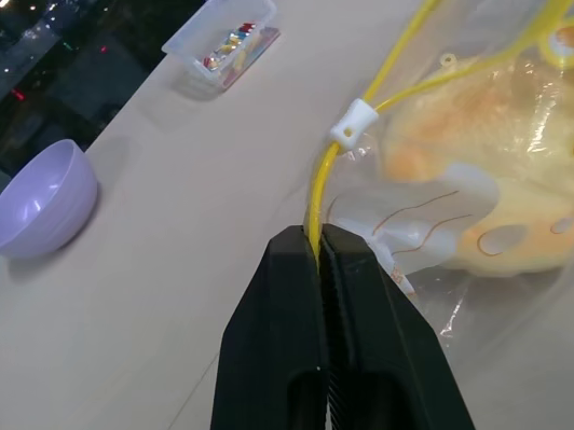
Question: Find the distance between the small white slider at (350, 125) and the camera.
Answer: roughly 10.3 cm

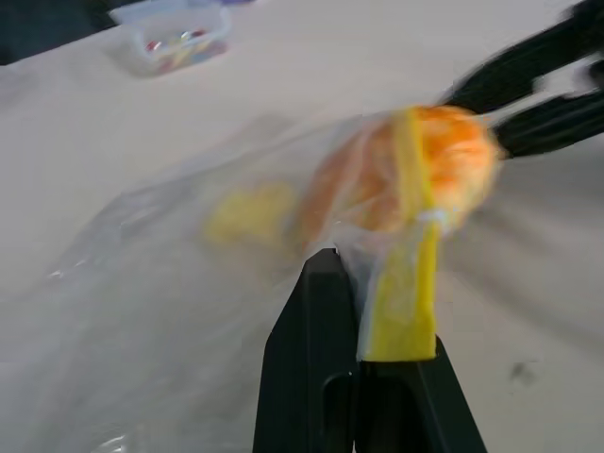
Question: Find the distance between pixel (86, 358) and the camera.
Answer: roughly 17.0 cm

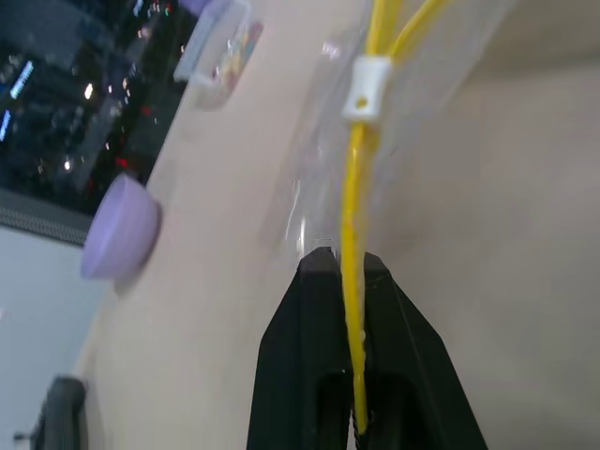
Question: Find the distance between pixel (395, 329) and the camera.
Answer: roughly 6.5 cm

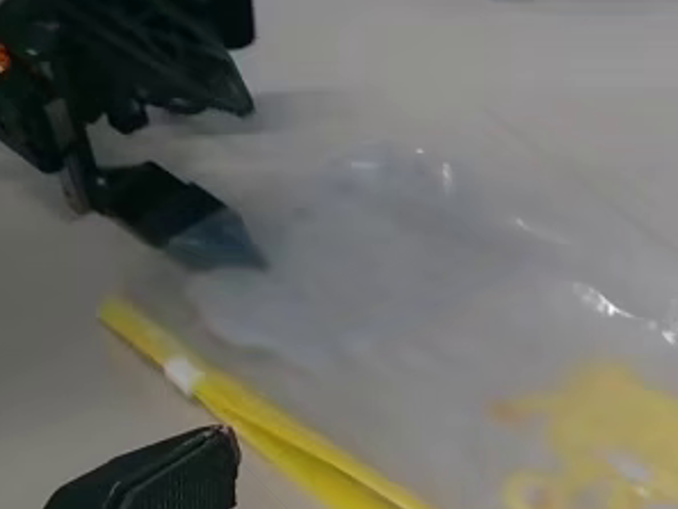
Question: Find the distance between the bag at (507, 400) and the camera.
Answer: roughly 29.8 cm

